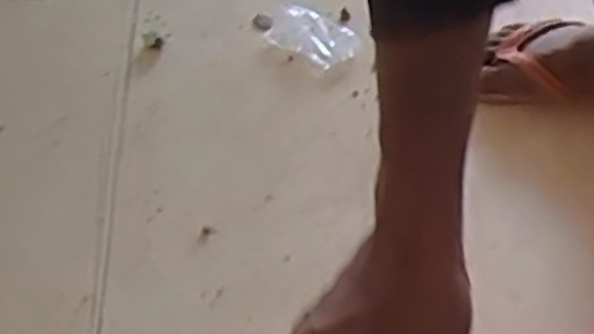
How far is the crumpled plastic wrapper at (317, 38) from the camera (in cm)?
83.7
